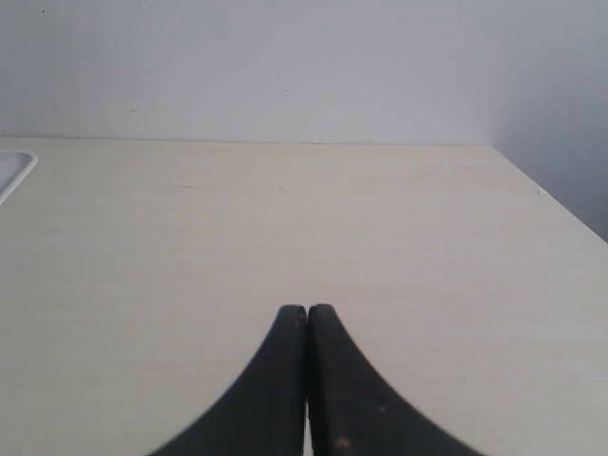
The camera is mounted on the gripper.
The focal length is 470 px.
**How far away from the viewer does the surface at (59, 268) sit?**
0.419m

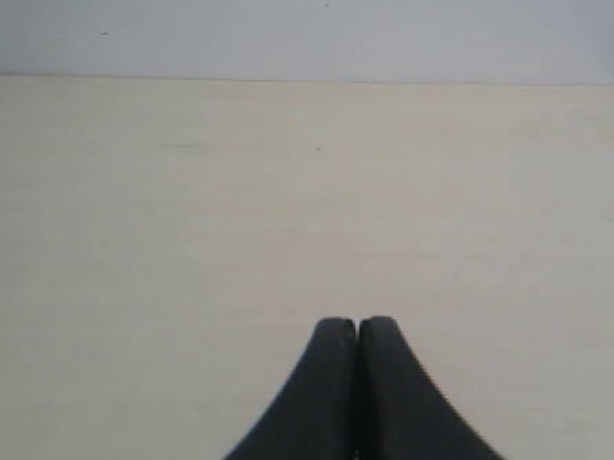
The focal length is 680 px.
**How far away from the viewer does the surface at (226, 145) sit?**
0.573m

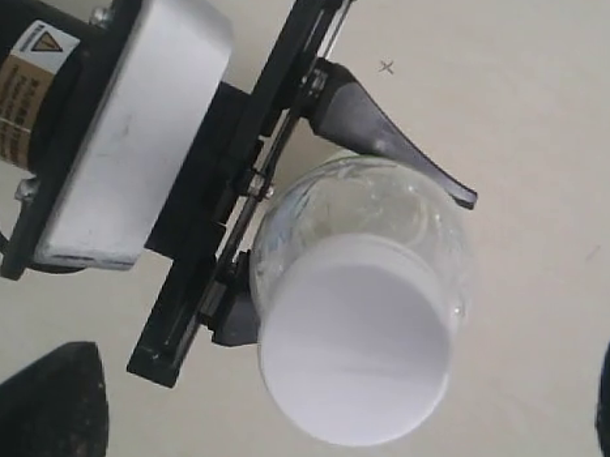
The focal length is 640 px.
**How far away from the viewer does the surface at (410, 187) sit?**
0.182m

